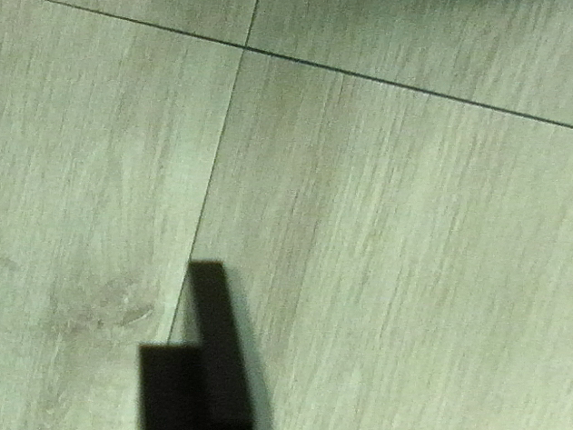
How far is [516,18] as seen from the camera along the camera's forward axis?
0.448 metres

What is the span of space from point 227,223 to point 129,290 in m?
0.059

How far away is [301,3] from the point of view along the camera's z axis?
1.479 ft

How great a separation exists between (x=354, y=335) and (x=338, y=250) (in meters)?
0.042

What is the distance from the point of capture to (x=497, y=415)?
477mm

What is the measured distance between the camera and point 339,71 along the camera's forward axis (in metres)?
0.455

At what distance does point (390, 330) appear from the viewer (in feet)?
1.552

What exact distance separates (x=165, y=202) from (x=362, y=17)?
0.396 ft

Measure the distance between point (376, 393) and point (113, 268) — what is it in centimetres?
14.0

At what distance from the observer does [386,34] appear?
45.1 cm

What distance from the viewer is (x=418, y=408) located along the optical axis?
47.8 centimetres

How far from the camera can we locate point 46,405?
490 mm

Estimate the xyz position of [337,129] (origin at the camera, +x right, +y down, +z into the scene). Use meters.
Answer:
(0.021, -0.038, 0.459)

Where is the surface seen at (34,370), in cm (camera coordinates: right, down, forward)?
(-12.9, 7.9, 48.7)

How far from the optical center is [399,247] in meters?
0.466

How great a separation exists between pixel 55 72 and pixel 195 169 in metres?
0.081

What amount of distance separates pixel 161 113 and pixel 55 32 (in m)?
0.062

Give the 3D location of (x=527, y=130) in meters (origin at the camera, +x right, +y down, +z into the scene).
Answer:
(0.102, -0.035, 0.455)
